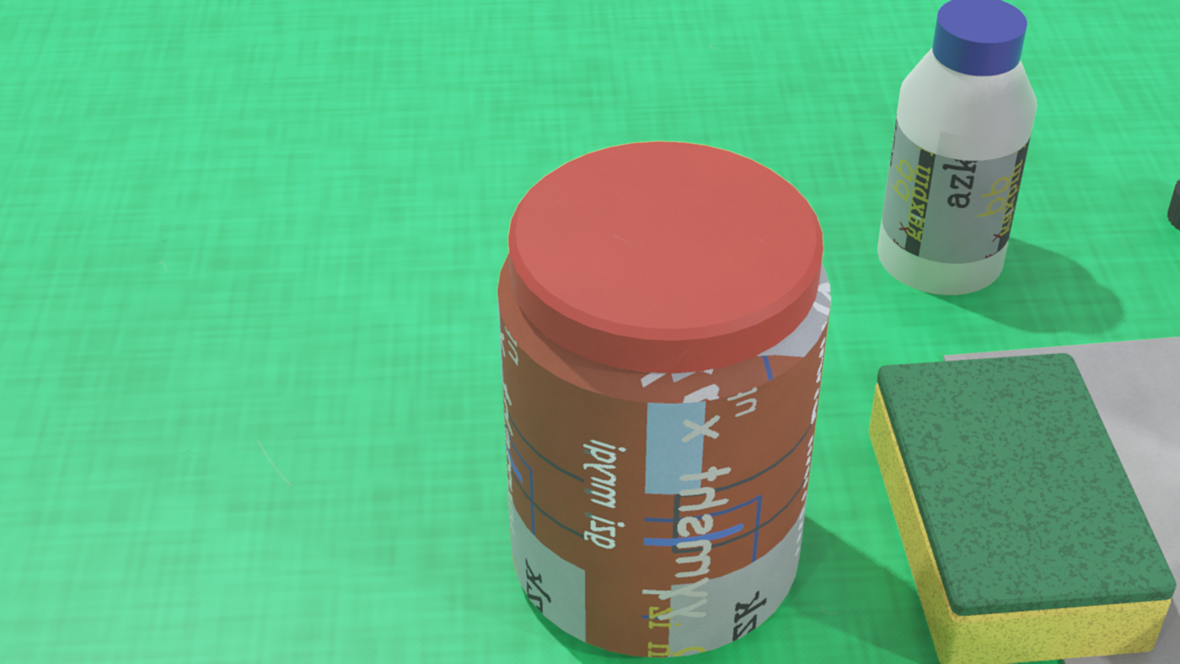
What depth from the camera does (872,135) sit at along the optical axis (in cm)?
68.5

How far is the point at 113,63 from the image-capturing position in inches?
28.64

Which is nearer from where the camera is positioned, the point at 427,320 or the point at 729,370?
the point at 729,370

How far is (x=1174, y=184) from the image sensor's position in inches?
25.98

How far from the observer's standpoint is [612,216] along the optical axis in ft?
1.43

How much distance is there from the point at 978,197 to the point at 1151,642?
0.17m

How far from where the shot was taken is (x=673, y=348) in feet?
1.33

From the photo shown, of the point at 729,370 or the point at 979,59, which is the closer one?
the point at 729,370

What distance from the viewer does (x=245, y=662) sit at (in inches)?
19.23

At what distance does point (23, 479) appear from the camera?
0.54 m

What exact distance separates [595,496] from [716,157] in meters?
0.10

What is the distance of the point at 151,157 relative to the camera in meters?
0.68

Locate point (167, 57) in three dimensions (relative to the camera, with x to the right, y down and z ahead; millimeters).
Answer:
(-186, -121, 731)

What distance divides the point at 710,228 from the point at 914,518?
0.13m

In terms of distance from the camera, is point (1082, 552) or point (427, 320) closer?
point (1082, 552)

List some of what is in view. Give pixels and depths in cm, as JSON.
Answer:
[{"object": "sponge", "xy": [1016, 511], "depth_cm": 48.8}]

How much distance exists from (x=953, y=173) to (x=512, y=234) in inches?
8.09

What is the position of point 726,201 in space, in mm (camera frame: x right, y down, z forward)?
(36, -35, 441)
